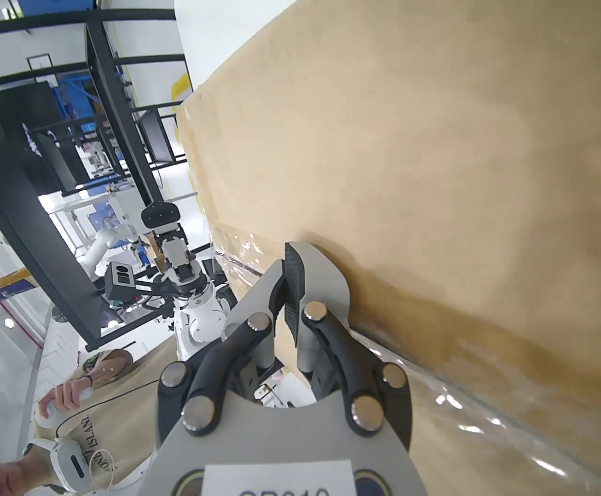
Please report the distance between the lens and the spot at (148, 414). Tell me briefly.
Looks like 656 millimeters.

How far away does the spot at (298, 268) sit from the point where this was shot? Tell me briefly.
It's about 97 millimeters away.

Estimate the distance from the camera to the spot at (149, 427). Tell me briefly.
I'd estimate 631 millimeters.

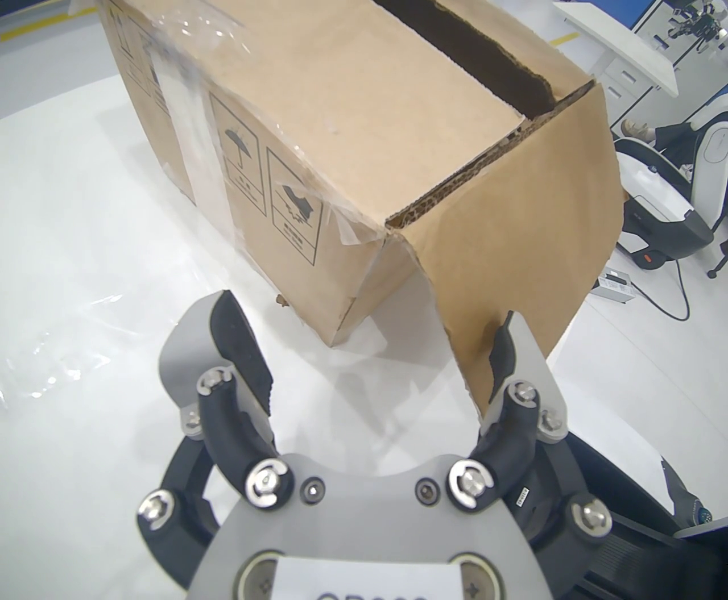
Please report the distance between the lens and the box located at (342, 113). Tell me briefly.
Looks like 108 millimeters.

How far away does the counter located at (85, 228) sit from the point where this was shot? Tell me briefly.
It's about 215 millimeters away.

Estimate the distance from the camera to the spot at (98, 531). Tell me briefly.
I'd estimate 149 millimeters.

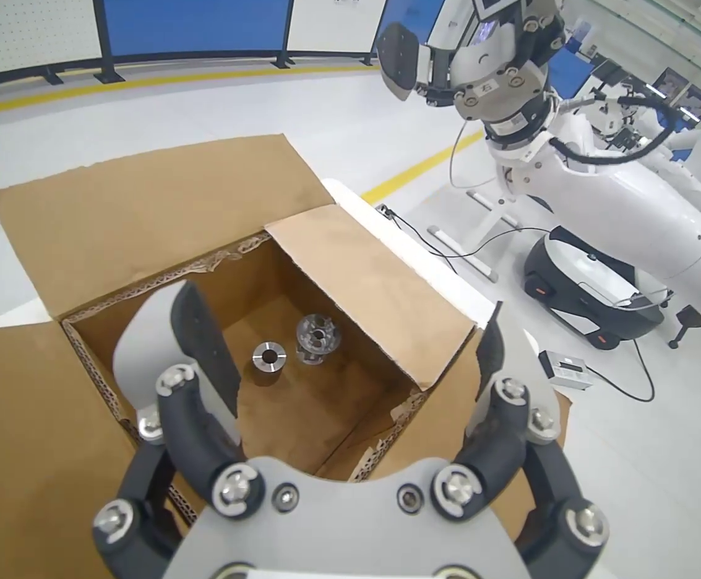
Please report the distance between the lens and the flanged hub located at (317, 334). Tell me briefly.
Looks like 379 millimeters.

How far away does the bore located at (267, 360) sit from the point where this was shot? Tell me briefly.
It's about 367 millimeters away.

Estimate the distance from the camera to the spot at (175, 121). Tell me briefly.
I'd estimate 1645 millimeters.

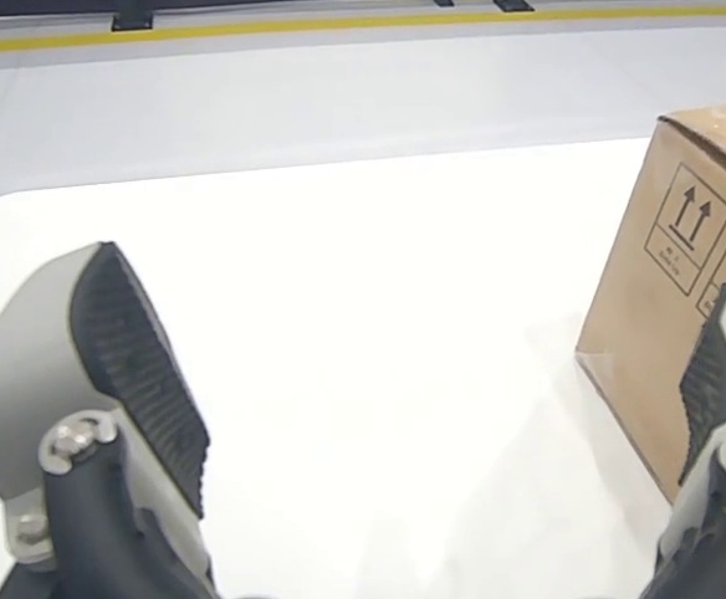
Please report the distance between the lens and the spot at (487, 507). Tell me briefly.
Looks like 291 millimeters.

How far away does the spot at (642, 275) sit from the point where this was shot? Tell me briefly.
It's about 259 millimeters away.

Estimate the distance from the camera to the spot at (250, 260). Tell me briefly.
I'd estimate 412 millimeters.

